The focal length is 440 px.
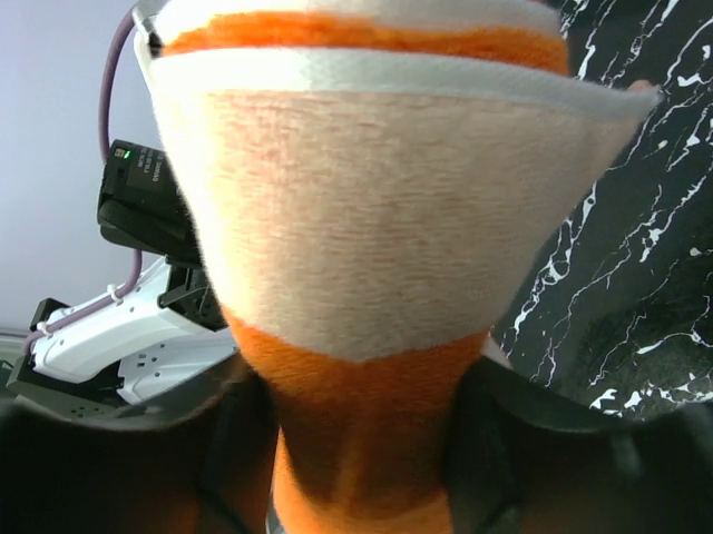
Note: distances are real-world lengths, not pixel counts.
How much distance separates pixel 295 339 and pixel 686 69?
386 millimetres

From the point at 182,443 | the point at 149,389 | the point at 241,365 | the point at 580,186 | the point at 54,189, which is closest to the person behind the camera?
the point at 182,443

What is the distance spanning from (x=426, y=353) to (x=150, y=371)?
0.453 m

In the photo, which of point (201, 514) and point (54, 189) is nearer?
point (201, 514)

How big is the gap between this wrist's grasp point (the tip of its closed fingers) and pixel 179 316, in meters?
0.253

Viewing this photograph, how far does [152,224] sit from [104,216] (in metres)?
0.027

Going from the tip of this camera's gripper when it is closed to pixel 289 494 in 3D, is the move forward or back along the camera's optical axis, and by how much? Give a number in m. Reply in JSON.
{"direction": "back", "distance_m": 0.034}

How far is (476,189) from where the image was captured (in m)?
0.072

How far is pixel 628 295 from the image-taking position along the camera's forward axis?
0.326m

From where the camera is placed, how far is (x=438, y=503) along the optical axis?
0.112 meters

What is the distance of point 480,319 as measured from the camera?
0.090 meters

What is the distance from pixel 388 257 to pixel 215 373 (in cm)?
4.8

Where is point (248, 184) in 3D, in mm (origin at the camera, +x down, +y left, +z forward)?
(-15, 19, 75)

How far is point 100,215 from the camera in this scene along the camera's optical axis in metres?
0.264

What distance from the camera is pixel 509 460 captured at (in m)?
0.062

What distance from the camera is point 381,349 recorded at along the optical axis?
86 millimetres

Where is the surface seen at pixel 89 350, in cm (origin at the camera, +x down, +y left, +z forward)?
(7.2, 24.6, 39.2)

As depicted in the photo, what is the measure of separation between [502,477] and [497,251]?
0.038m

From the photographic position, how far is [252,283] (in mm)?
85

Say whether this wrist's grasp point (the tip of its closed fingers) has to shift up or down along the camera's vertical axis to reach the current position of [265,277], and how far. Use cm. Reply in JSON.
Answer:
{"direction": "up", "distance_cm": 1.8}

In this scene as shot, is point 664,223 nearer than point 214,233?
No

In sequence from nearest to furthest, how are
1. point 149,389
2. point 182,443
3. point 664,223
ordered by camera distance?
1. point 182,443
2. point 664,223
3. point 149,389

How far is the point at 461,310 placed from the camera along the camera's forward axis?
0.086 m

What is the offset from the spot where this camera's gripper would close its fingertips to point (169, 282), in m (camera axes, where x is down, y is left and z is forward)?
(-0.011, 0.152, 0.201)

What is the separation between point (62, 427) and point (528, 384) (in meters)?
0.080

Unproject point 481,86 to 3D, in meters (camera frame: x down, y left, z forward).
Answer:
(-0.027, -0.018, 0.064)

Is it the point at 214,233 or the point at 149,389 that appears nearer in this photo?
the point at 214,233
